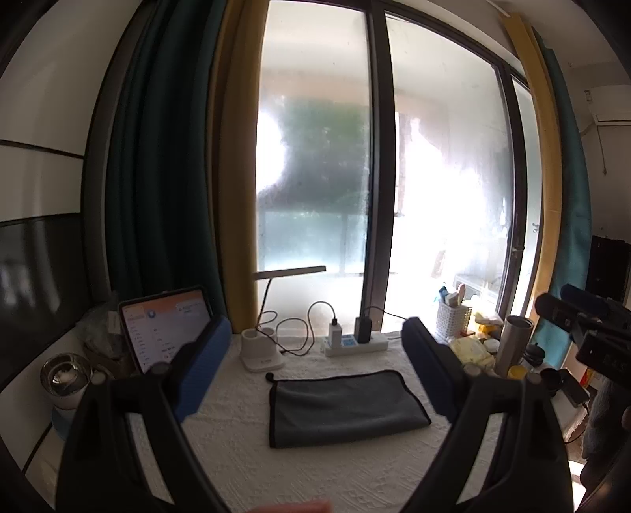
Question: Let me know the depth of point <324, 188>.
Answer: Somewhere near 77.0 centimeters.

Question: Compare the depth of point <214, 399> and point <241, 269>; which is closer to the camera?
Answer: Point <214, 399>, by the look of it.

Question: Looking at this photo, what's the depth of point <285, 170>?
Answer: 73.4 centimeters from the camera.

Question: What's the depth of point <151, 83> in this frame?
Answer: 40.8 centimeters or so.

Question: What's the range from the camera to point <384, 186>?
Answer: Depth: 75.0 centimeters.

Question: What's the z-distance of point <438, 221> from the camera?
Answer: Approximately 83.9 centimeters.

